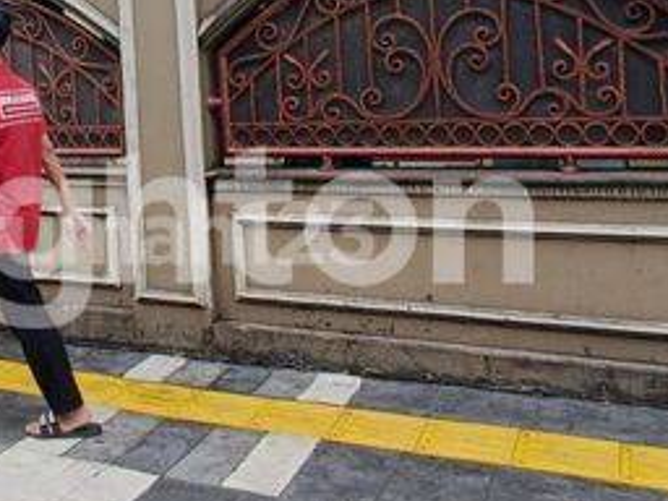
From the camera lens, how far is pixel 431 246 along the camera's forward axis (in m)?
4.72

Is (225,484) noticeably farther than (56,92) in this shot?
No

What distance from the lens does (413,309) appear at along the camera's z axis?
4789 millimetres

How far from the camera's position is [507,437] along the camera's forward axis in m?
4.16

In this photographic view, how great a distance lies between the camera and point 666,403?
4.47 metres

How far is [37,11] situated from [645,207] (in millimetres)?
3255

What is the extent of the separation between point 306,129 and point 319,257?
63 cm

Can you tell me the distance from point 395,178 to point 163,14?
145 cm

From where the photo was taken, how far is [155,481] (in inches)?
142

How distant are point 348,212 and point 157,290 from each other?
1.12 m

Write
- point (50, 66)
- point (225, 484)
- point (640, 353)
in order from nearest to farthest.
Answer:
point (225, 484), point (640, 353), point (50, 66)

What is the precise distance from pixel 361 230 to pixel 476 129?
0.69 meters

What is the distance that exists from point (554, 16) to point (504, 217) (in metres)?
0.88

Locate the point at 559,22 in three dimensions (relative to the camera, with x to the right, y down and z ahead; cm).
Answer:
(93, -97, 449)

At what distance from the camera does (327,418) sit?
170 inches

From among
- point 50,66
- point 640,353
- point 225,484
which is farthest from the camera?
point 50,66

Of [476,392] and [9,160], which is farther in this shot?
[476,392]

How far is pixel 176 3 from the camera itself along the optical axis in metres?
4.93

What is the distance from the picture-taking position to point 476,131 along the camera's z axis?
4642 millimetres

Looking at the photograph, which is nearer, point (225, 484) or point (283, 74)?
point (225, 484)

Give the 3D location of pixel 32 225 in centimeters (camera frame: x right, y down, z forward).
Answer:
(-123, -10, 393)

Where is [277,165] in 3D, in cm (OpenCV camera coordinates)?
(-29, -43, 500)

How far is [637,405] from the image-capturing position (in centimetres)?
451
